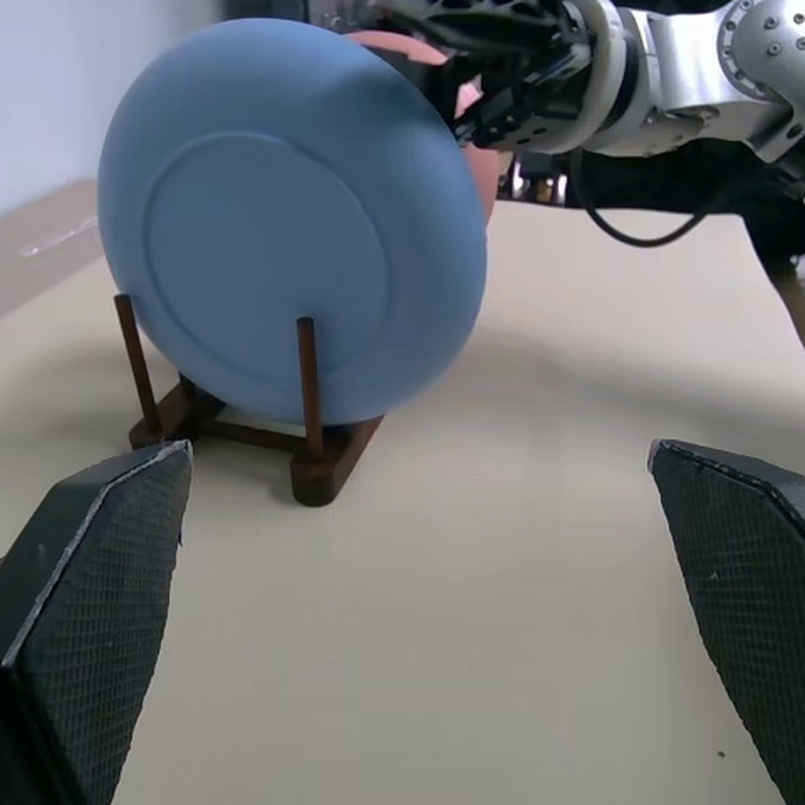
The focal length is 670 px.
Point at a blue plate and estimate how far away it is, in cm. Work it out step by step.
Location: (296, 220)
Endpoints: (170, 51), (411, 395)
Span in pixels = sqrt((411 - 170)**2 + (395 - 51)**2) = 420 px
Real span ~ 16.5 cm
Distance from the camera = focal length * real span / span in pixels = 670 * 16.5 / 420 = 26.3 cm
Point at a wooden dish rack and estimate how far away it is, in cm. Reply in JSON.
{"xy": [312, 440], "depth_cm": 30.1}
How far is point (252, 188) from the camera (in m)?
0.246
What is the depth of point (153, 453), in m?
0.092
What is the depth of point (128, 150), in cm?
25.7
